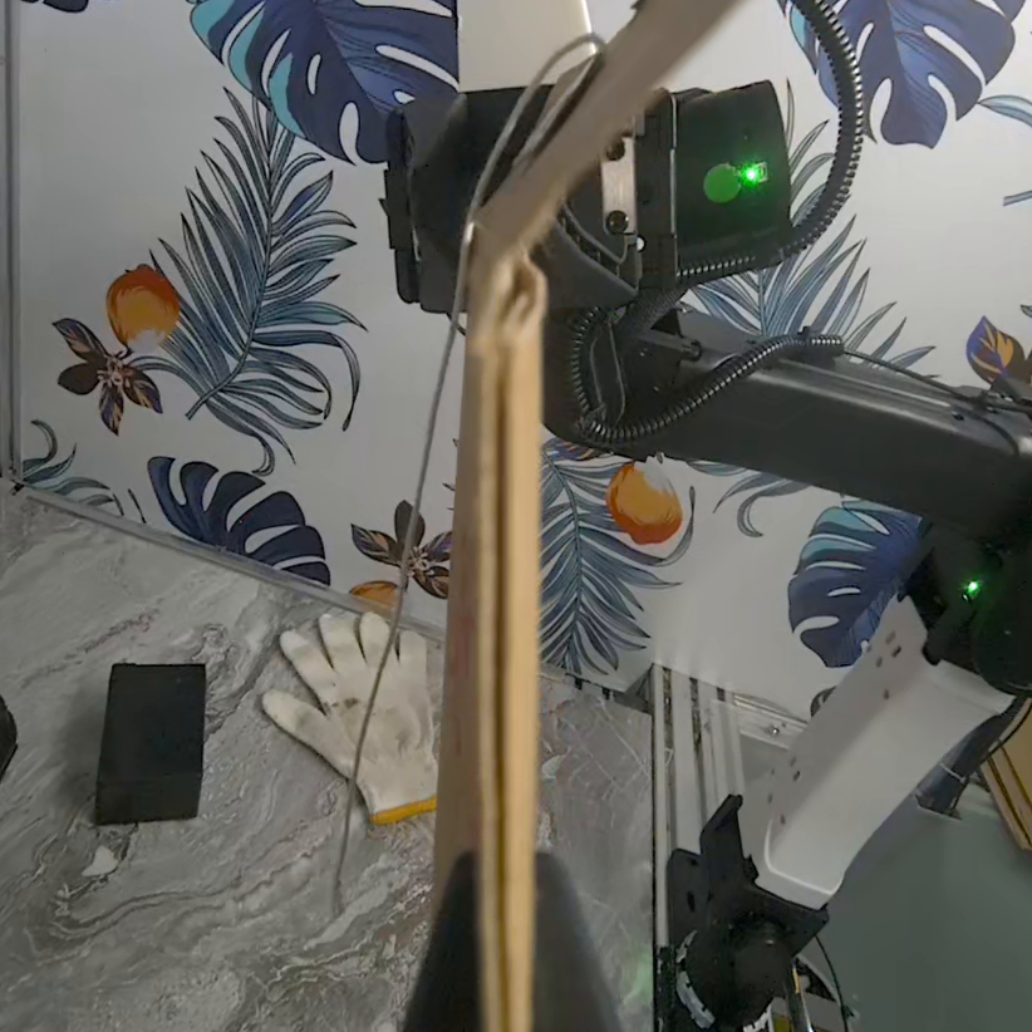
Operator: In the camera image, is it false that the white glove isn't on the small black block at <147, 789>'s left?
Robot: no
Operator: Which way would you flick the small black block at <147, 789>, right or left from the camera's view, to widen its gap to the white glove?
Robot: left
